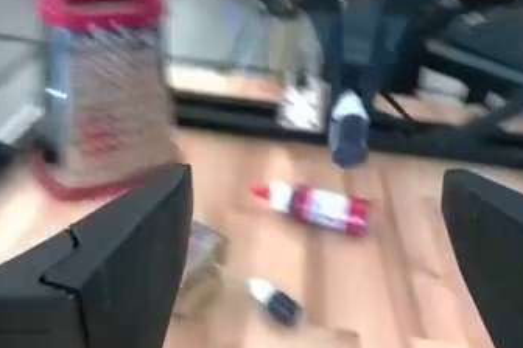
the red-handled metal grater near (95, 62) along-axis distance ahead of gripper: 36 cm.
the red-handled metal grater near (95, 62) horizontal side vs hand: Left.
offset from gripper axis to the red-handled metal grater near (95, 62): Left: 18 cm; down: 7 cm.
